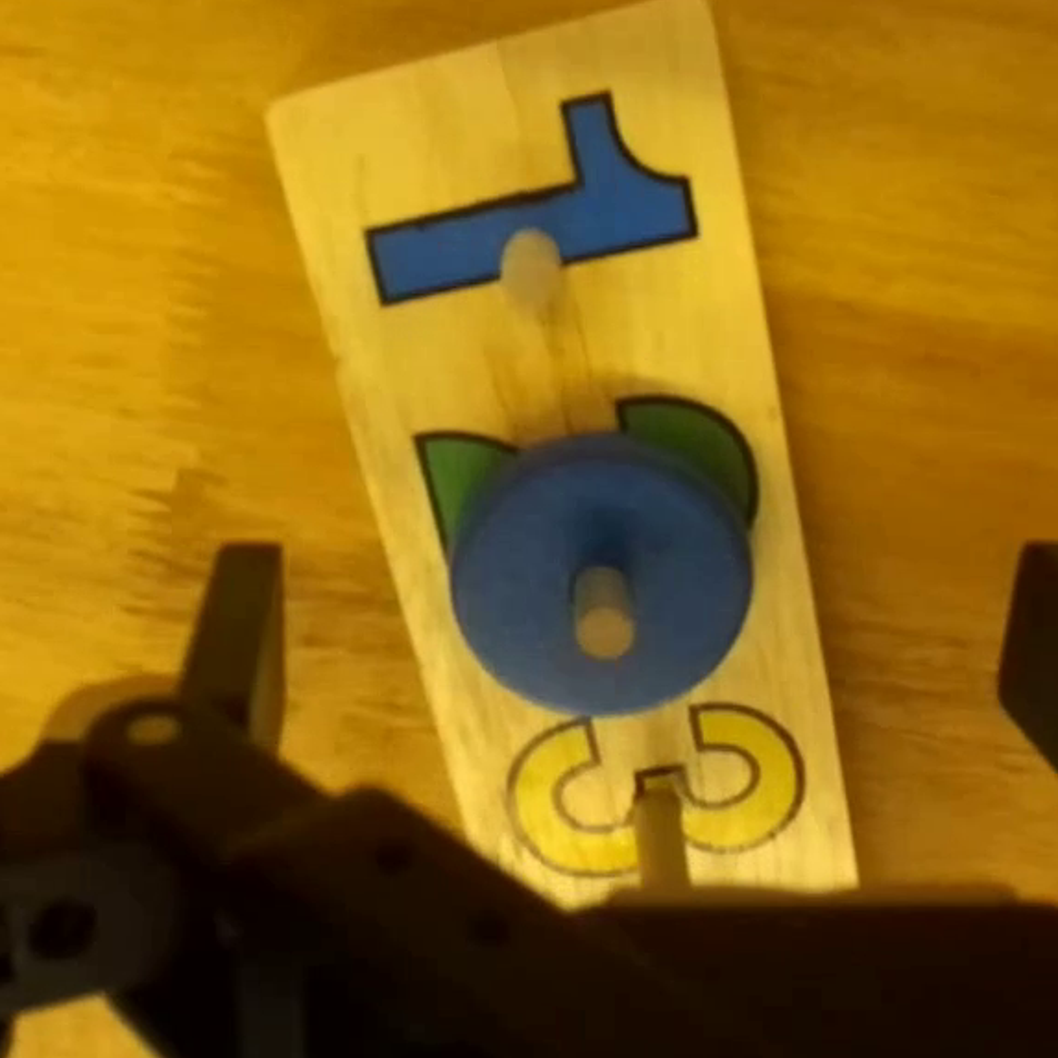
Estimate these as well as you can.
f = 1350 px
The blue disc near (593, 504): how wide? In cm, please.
3.9

